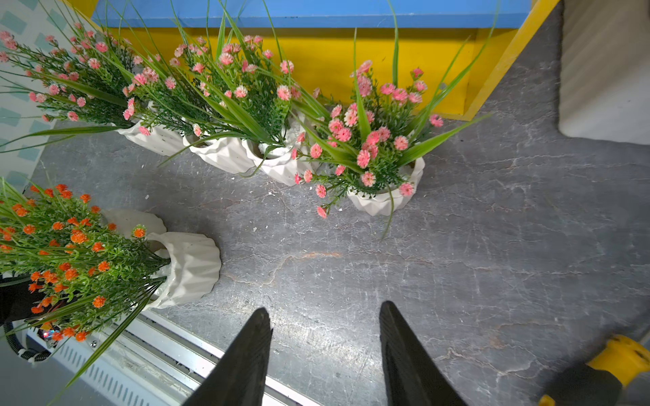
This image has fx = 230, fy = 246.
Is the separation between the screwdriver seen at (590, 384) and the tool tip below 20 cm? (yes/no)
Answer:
no
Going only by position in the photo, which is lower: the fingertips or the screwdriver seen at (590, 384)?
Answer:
the screwdriver seen at (590, 384)
